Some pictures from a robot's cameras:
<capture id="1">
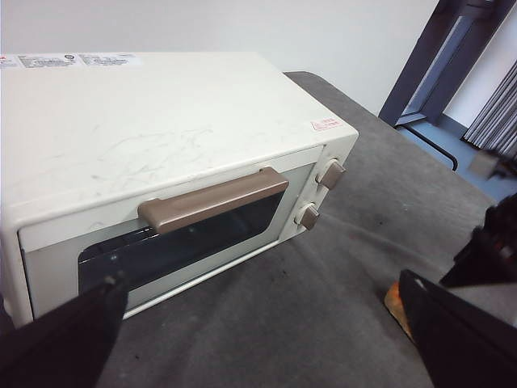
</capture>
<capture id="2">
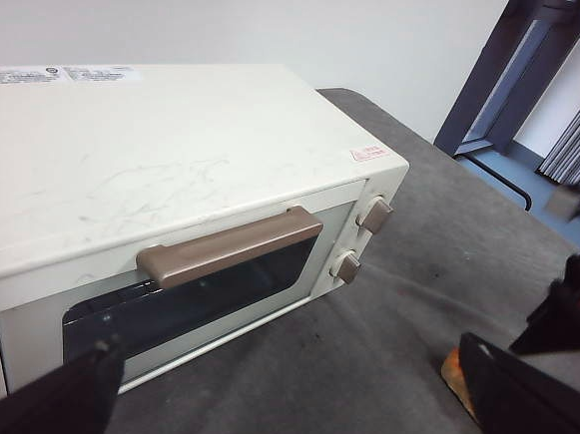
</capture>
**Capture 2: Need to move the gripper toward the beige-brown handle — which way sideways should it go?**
left

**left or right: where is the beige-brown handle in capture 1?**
left

